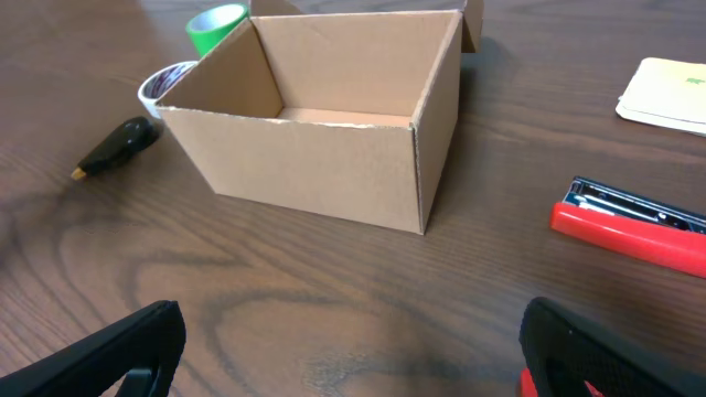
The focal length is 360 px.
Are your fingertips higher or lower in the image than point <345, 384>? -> The fingertips are higher in the image.
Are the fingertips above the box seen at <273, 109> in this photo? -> No.
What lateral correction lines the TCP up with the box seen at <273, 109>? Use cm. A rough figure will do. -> The off-center distance of the box seen at <273, 109> from the gripper centerline is 8 cm to the left.
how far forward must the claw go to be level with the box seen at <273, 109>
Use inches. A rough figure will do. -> The remaining forward travel before the fingers are even with the box seen at <273, 109> is 12 in.
